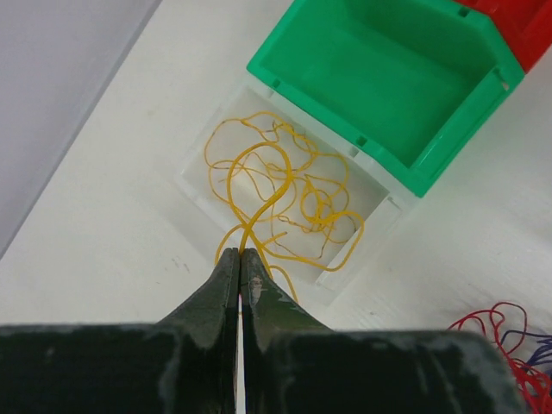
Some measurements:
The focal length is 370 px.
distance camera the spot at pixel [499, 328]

about 31.2 centimetres

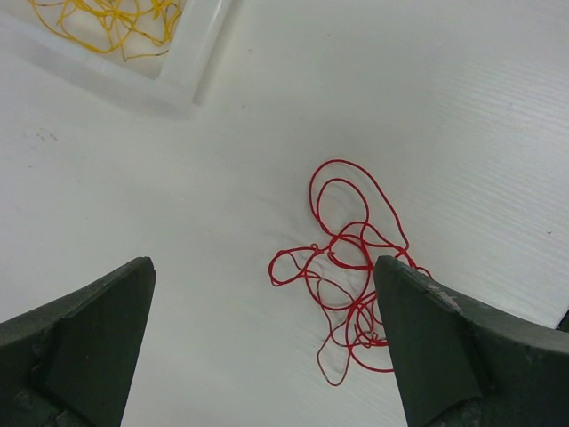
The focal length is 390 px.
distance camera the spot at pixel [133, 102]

about 33.8 centimetres

